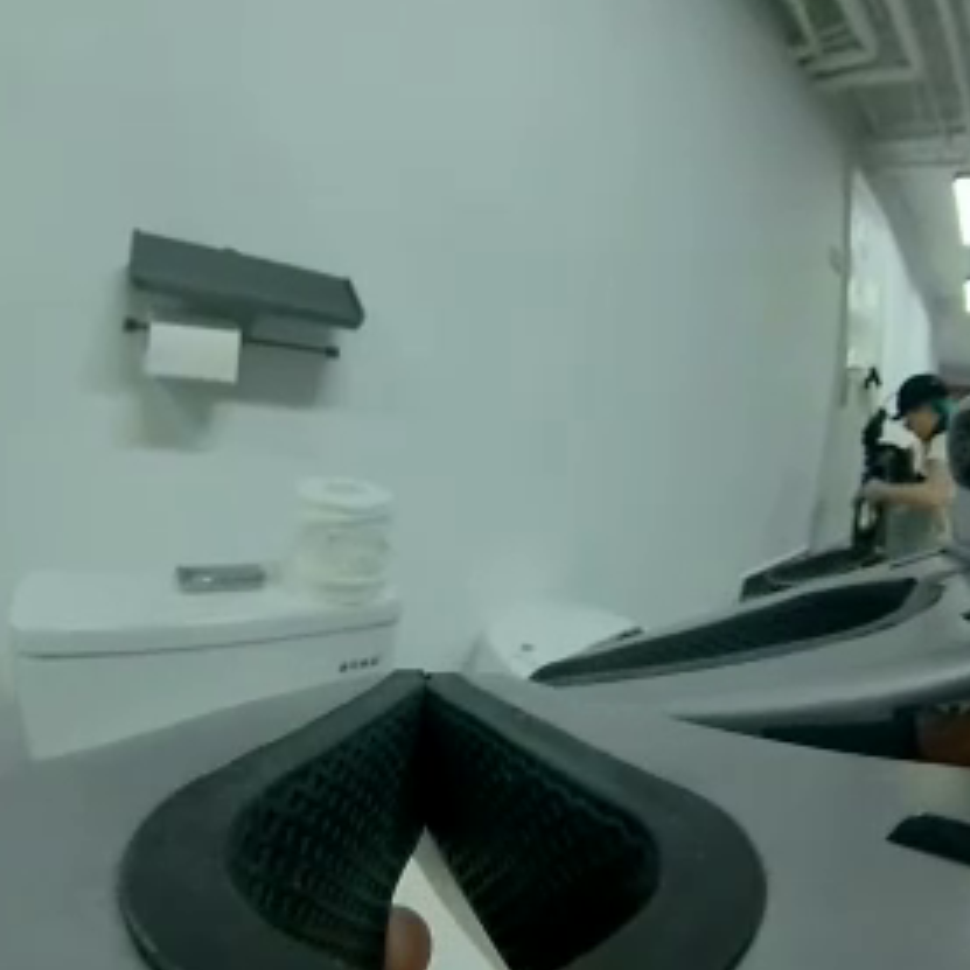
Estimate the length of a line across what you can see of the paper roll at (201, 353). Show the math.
Physical size ≈ 10.8 cm
Endpoints: (145, 349), (239, 356)
Size in pixels = √((239 − 145)² + (356 − 349)²) = 94 px
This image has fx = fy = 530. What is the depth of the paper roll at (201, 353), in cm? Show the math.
Distance from the camera = focal length × physical size ÷ size in pixels = 530 × 10.8 ÷ 94 = 60.9 cm
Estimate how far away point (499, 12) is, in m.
0.832
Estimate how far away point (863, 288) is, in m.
2.394
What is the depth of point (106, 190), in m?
0.552
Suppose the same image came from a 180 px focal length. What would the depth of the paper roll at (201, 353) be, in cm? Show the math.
Distance from the camera = focal length × physical size ÷ size in pixels = 180 × 10.8 ÷ 94 = 20.7 cm
